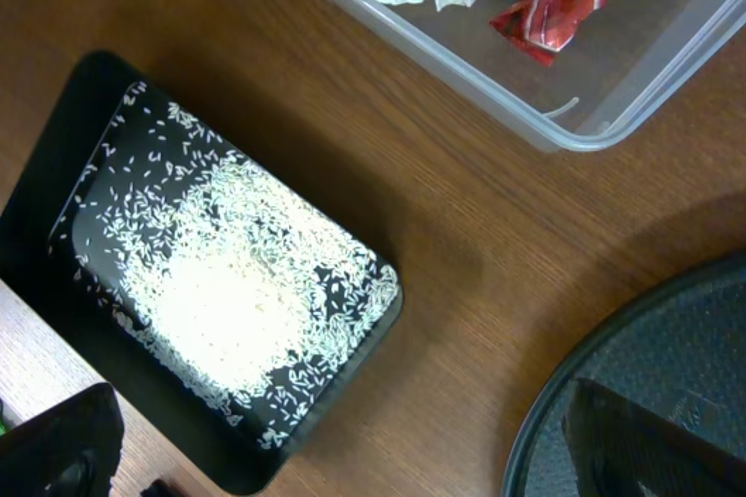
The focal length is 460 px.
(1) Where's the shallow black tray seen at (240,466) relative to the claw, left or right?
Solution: With the gripper as reference, the shallow black tray seen at (240,466) sits to the left.
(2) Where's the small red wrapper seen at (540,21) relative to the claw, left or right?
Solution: With the gripper as reference, the small red wrapper seen at (540,21) sits to the right.
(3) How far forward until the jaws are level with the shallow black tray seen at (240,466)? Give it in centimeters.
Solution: The axial distance from the jaws to the shallow black tray seen at (240,466) is 14.2 centimeters.
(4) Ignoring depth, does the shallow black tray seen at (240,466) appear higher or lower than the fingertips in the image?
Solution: In the image, the shallow black tray seen at (240,466) appears lower than the fingertips.
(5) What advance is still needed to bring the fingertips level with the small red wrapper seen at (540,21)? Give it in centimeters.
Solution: The approach-axis offset between the TCP and the small red wrapper seen at (540,21) is 19.4 centimeters.
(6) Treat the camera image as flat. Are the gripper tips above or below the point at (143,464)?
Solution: The gripper tips appear above the point at (143,464) in the camera image.
